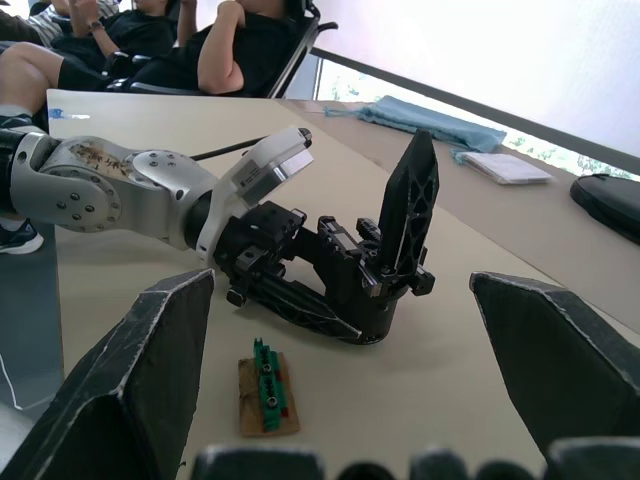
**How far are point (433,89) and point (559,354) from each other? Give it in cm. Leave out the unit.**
114.8

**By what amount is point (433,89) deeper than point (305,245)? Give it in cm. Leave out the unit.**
82.9

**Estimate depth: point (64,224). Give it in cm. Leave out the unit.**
25.8

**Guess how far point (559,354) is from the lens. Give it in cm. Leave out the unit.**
7.2

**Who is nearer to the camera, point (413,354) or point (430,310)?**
point (413,354)

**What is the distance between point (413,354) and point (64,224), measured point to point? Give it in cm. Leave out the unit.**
24.4

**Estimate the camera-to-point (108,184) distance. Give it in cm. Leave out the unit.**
25.1

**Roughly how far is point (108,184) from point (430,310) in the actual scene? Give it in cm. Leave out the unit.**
23.9

